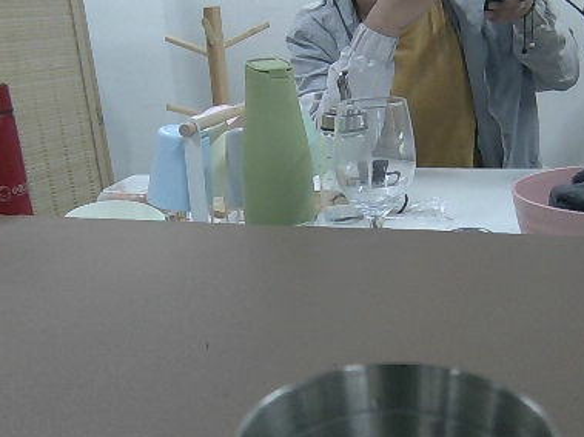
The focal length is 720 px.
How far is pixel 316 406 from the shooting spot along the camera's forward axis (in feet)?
0.406

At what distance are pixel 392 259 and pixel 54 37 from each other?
1.562 m

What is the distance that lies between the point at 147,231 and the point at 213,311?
0.202 metres

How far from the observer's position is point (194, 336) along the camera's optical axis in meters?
0.420

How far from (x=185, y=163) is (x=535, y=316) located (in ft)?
1.522

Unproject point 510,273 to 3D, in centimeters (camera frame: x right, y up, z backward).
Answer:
(14.7, -3.7, -47.5)

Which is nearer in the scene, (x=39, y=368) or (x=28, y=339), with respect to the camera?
(x=39, y=368)

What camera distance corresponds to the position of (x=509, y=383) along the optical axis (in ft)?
1.111

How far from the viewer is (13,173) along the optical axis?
2.559 ft

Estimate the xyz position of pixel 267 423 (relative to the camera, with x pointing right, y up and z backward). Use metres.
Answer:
(-0.004, -0.034, -0.117)

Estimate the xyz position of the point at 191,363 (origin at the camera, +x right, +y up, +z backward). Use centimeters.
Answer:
(-5.4, -7.9, -38.6)

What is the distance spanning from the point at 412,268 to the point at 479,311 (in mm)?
83

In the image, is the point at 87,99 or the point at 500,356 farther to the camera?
the point at 87,99

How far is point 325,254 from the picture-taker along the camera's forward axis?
0.540m

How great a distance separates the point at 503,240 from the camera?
21.18 inches

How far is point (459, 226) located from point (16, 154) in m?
0.533

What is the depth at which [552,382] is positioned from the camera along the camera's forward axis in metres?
0.336

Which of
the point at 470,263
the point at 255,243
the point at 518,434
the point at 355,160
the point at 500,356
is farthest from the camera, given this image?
the point at 355,160

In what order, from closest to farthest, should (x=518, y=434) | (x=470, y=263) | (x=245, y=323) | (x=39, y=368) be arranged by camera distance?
(x=518, y=434), (x=39, y=368), (x=245, y=323), (x=470, y=263)

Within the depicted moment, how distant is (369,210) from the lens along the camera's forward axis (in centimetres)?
67.6

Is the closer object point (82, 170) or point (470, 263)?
point (470, 263)

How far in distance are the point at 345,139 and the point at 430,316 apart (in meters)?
0.289

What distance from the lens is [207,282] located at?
1.649ft
